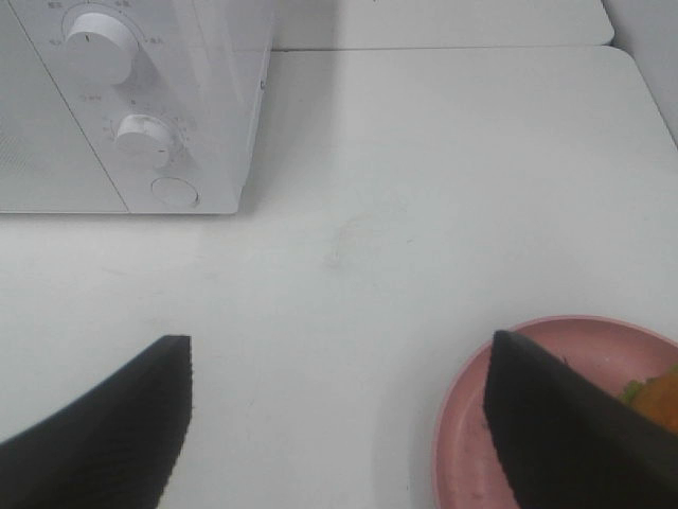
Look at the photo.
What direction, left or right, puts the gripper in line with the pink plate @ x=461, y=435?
right
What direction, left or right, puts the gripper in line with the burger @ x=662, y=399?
right
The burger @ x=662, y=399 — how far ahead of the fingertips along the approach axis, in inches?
4.8 inches
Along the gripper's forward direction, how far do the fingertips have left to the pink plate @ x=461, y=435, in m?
0.171 meters
